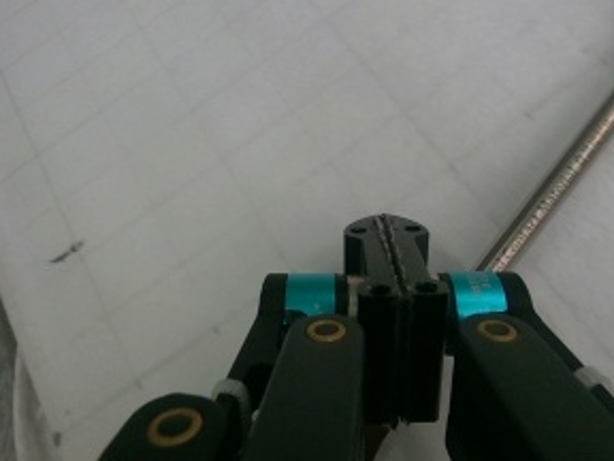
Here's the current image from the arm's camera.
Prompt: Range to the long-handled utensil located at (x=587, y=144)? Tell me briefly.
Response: The long-handled utensil located at (x=587, y=144) sits about 0.107 m away.

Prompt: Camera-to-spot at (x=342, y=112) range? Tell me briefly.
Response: 0.128 m, roughly.

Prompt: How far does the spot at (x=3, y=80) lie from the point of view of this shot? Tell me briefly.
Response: Looks like 0.162 m.

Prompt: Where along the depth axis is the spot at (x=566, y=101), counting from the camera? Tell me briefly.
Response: Roughly 0.114 m.

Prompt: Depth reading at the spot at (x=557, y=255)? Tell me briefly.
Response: The camera is 0.102 m from the spot at (x=557, y=255).

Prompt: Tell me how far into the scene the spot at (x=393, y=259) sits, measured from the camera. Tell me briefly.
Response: Depth: 0.084 m.

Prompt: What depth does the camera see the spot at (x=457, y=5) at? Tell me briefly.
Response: Its depth is about 0.129 m.

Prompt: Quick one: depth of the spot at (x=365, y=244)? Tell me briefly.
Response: The depth is 0.088 m.

